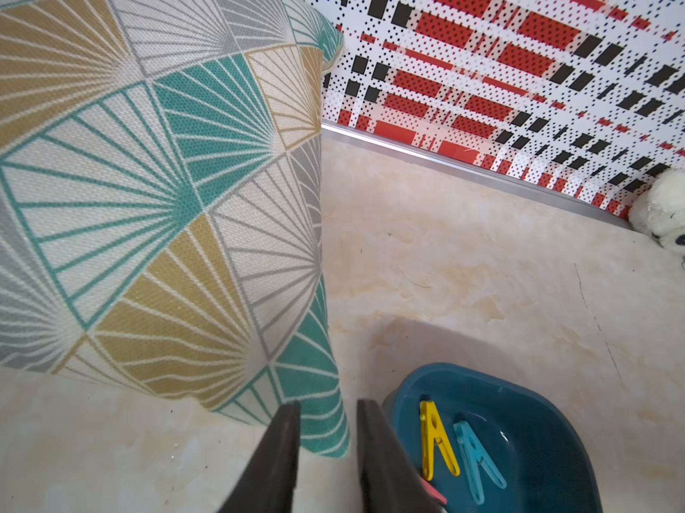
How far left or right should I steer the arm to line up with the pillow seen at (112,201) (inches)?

left by 3.7 inches

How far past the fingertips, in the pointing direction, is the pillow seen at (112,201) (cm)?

6.2 centimetres

